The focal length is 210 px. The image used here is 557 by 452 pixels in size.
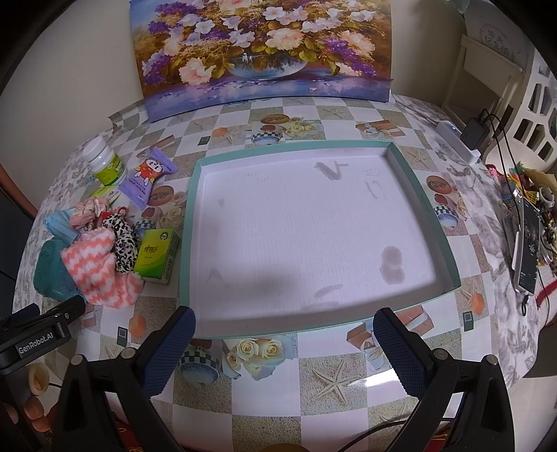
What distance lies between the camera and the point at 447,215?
9.55 inches

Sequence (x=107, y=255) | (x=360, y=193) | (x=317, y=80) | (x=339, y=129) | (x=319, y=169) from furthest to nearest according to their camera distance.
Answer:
(x=317, y=80), (x=339, y=129), (x=319, y=169), (x=360, y=193), (x=107, y=255)

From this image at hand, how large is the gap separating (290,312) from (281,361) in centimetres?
5.0

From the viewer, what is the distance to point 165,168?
0.936 ft

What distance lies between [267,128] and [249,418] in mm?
414

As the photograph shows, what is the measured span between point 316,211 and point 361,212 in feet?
0.18

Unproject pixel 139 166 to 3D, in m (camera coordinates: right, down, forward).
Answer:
(-0.219, -0.120, 0.260)

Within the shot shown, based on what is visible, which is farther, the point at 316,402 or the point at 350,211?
the point at 350,211

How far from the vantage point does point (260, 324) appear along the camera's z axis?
7.79 inches

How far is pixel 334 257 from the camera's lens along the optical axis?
0.734 ft

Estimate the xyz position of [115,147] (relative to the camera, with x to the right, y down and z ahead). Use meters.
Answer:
(-0.429, -0.252, 0.383)

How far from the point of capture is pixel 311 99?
1.243ft

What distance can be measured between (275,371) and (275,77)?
510 mm

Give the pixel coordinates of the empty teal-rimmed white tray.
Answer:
(417, 198)

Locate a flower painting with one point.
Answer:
(257, 48)

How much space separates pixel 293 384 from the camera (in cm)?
17.2

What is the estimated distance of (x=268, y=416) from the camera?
0.515 feet

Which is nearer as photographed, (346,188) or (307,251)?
(307,251)

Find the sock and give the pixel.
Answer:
[94, 267]

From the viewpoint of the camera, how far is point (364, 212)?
247 mm
